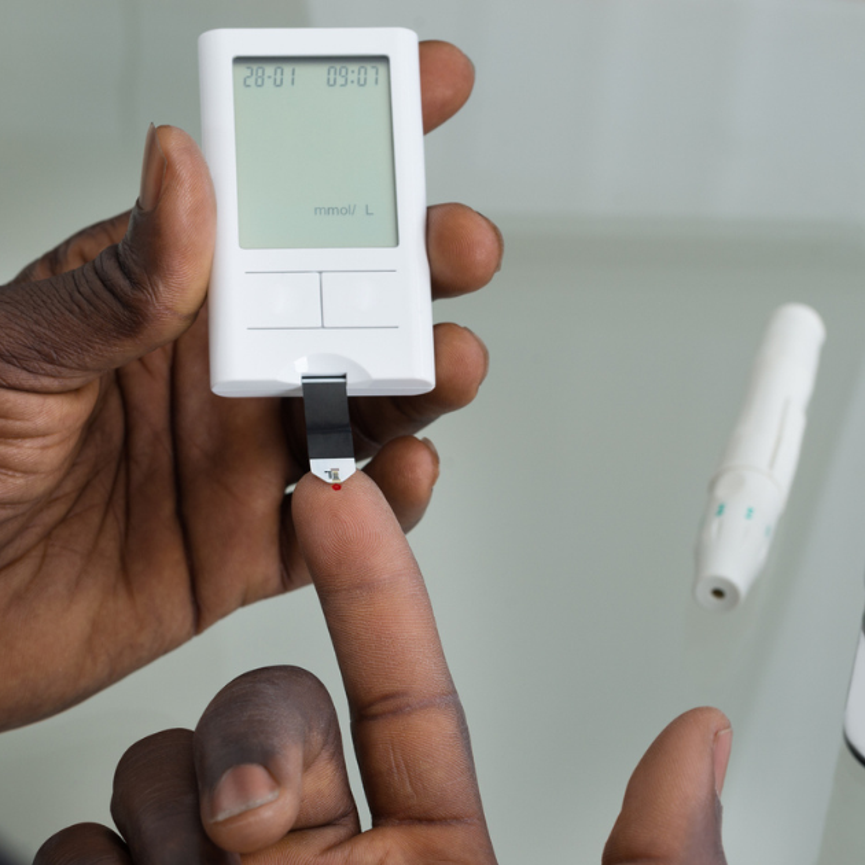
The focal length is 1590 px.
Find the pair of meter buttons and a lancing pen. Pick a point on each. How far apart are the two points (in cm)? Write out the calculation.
Pair of meter buttons: at (324, 300), depth ~ 37.6 cm
Lancing pen: at (757, 462), depth ~ 44.7 cm
Offset across the image ~ 13.0 cm
Depth offset = 44.7 - 37.6 = 7.1 cm
Straight-line distance = sqrt(offset across the image**2 + depth offset**2) = sqrt(13.0**2 + 7.1**2) = 14.8 cm
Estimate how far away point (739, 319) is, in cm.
52.2
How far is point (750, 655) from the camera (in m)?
0.45
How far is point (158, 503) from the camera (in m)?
0.45
